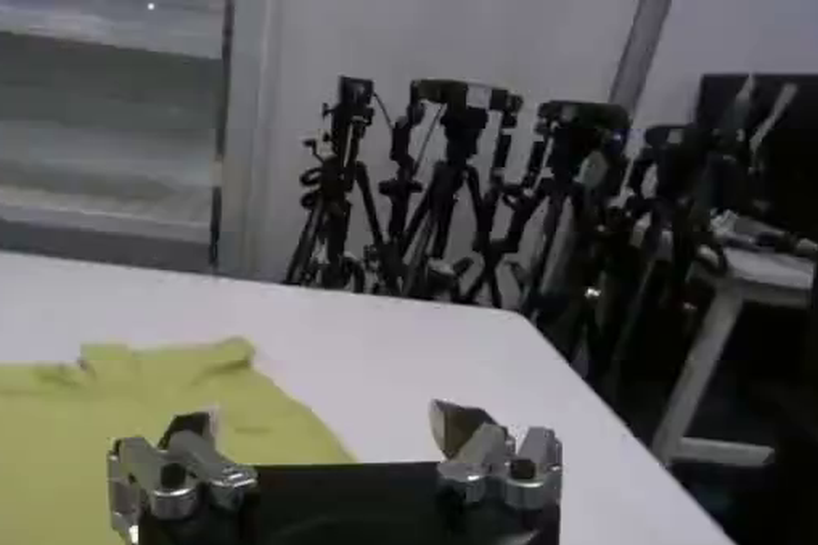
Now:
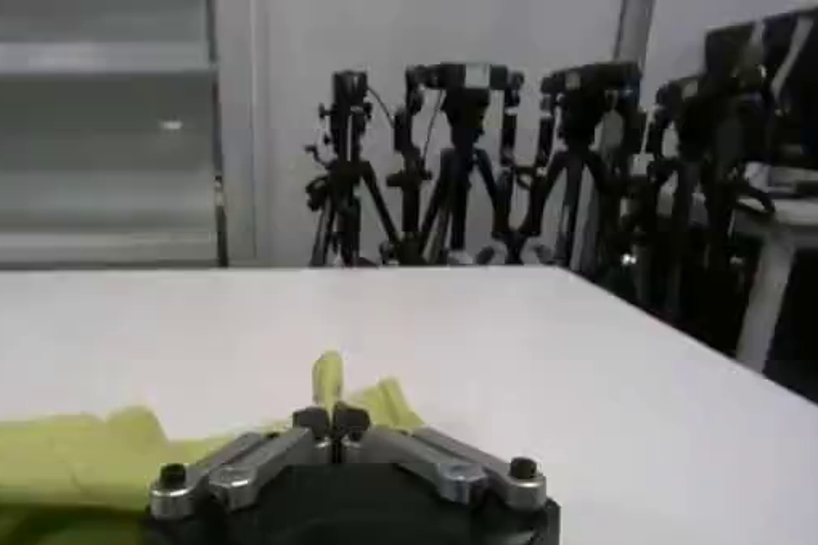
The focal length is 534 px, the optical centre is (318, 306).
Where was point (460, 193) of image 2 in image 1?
[447, 206]
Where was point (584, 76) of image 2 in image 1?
[579, 112]
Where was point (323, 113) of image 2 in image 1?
[326, 111]
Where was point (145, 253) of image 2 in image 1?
[138, 228]
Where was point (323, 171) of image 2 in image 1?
[320, 165]
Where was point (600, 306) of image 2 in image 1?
[545, 362]
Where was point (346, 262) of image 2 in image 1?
[329, 261]
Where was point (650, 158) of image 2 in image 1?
[630, 193]
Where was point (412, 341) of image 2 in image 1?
[376, 382]
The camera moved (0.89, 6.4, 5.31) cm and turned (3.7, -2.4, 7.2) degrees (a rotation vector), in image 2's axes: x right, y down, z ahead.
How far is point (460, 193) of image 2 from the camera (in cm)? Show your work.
Same point in image 1: (447, 206)
Lens distortion: small
Without the rotation = (447, 206) rotated by (-3.7, 2.4, -7.2) degrees = (458, 224)
Shift in y = 224 - 193 = 31 px
Pixels from centre = 224 - 306 = -82 px
Depth = (focal length * move down - pixels from centre * move ahead) / shift = (534 * 6.4 - (-82) * 5.31) / 31 = (3417.6 - (-435.42)) / 31 = 3853.02 / 31 = 124.3 cm
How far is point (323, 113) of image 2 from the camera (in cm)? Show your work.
Same point in image 1: (326, 111)
Lens distortion: small
Without the rotation = (326, 111) rotated by (-3.7, 2.4, -7.2) degrees = (326, 148)
Shift in y = 148 - 113 = 35 px
Pixels from centre = 148 - 306 = -158 px
Depth = (focal length * move down - pixels from centre * move ahead) / shift = (534 * 6.4 - (-158) * 5.31) / 35 = (3417.6 - (-838.98)) / 35 = 4256.58 / 35 = 121.6 cm
